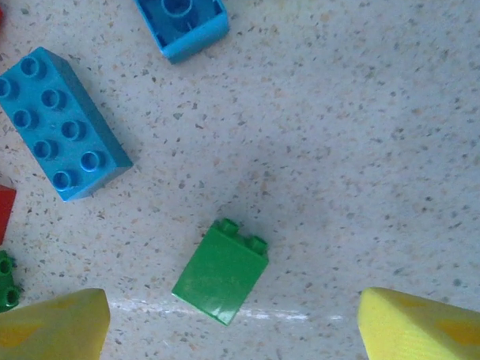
### Copying the photo's arrangement of the long blue brick at pixel (57, 123) and the small green brick at pixel (221, 271) onto a shelf, which side would the small green brick at pixel (221, 271) occupy, left or right?
right

### From the camera's view, the space between the long blue brick at pixel (57, 123) and the small green brick at pixel (221, 271) lies on which side of the small green brick at pixel (221, 271), left or right?
left

